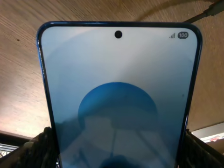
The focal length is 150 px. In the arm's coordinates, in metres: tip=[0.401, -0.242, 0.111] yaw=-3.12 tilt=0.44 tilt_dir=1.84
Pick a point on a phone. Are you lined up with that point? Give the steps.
Phone: pixel (119, 93)
Spot straight below the gripper: (120, 138)
Gap right in the picture ~ 0.001 m
Gap up in the picture ~ 0.032 m
Picture right, in the arm's axes = (cos(yaw), sin(yaw)) = (cos(-3.12), sin(-3.12)) = (-1.000, -0.022)
Picture up, in the arm's axes = (-sin(yaw), cos(yaw)) = (0.022, -1.000)
Move = gap right * picture right + gap up * picture up = 0.001 * (-1.000, -0.022) + 0.032 * (0.022, -1.000) = (0.000, -0.032) m
Target = tip + move = (0.401, -0.242) + (0.000, -0.032) = (0.401, -0.274) m
Distance to move = sqrt(0.000**2 + (-0.032)**2) = 0.032 m
Lined up (within 0.02 m)? 0.032 >= 0.02, so no
